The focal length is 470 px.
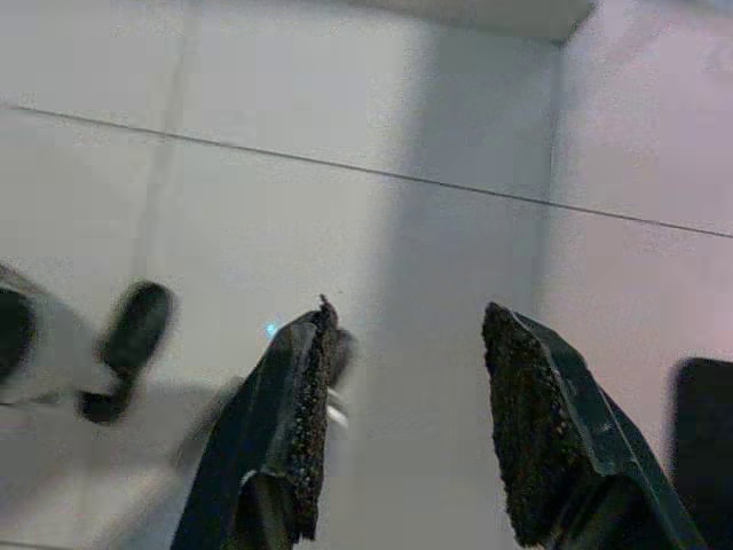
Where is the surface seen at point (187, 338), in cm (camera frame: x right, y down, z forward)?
(-23.3, 9.0, 60.1)

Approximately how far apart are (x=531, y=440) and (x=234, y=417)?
51mm

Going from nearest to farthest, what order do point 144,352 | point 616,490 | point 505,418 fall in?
point 616,490 → point 505,418 → point 144,352

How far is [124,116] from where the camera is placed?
642 millimetres

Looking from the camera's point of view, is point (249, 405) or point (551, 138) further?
point (551, 138)

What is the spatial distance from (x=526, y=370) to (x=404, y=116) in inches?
25.14

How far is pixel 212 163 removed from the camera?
0.64 meters

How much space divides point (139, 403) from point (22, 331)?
273 mm

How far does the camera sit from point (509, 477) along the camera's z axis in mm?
89

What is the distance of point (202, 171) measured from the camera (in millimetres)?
632

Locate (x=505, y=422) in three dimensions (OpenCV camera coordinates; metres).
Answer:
(0.028, 0.031, 0.094)

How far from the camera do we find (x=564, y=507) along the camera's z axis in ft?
0.24

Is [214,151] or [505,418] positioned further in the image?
[214,151]

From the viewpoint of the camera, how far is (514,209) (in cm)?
64.9

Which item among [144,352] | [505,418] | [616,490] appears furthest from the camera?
[144,352]

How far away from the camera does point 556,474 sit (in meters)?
0.07

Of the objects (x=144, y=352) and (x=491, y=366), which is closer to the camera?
(x=491, y=366)

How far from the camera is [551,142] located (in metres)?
0.68

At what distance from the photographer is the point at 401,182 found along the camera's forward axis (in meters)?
0.65

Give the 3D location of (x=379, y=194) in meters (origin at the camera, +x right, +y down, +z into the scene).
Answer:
(0.018, -0.104, 0.641)

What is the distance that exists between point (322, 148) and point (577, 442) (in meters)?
0.62

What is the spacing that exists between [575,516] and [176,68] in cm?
74.4

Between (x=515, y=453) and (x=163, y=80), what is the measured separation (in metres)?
0.72
